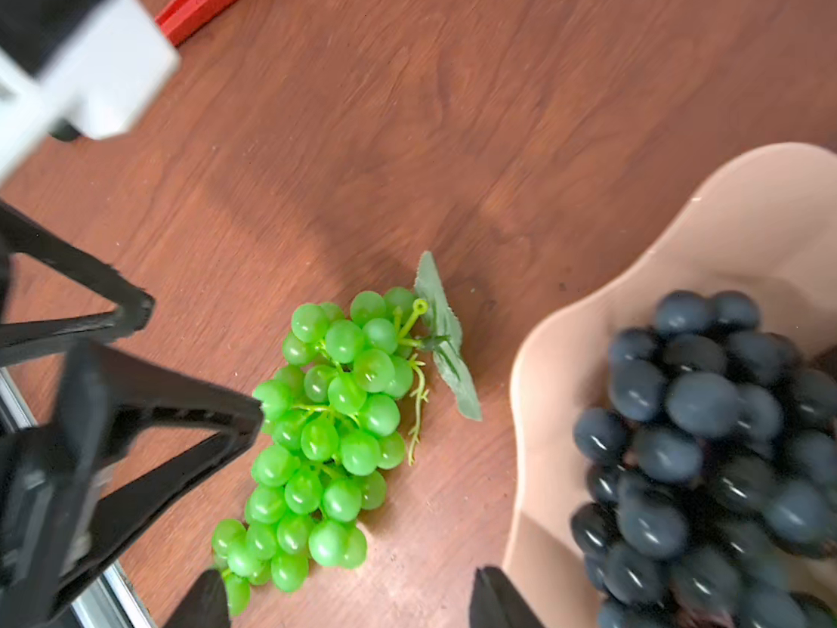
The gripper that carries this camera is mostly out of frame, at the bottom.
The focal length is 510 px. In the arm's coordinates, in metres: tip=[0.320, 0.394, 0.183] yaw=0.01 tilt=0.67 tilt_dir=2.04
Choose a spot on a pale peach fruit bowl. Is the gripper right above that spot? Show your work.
Pale peach fruit bowl: at (830, 242)
Spot straight below the gripper: (474, 467)
Offset right in the image ≈ 0.131 m
Offset up in the image ≈ 0.086 m
Image right, in the arm's axes = (cos(yaw), sin(yaw)) = (cos(0.01), sin(0.01)) = (1.000, 0.010)
Image up, in the arm's axes = (-sin(yaw), cos(yaw)) = (-0.010, 1.000)
Move = offset right × image right + offset up × image up = 0.131 × (1.000, 0.010) + 0.086 × (-0.010, 1.000) = (0.130, 0.087) m
Target = tip + move = (0.320, 0.394) + (0.130, 0.087) = (0.450, 0.481) m
Distance to move = √(0.130² + 0.087²) = 0.156 m
Lined up (within 0.02 m)? 0.156 ≥ 0.02, so no
